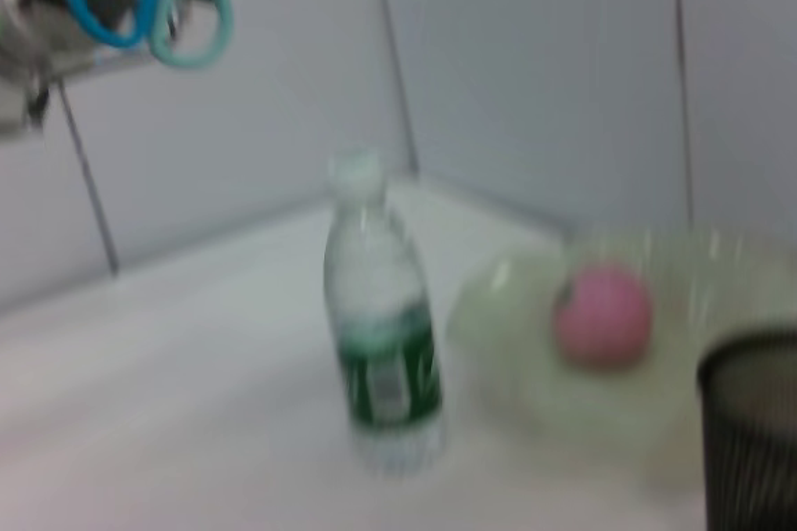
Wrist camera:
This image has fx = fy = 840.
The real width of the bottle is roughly 0.057 m.
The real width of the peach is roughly 0.060 m.
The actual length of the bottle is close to 0.187 m.
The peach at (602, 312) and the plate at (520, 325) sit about 0.070 m from each other.
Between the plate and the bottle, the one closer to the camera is the bottle.
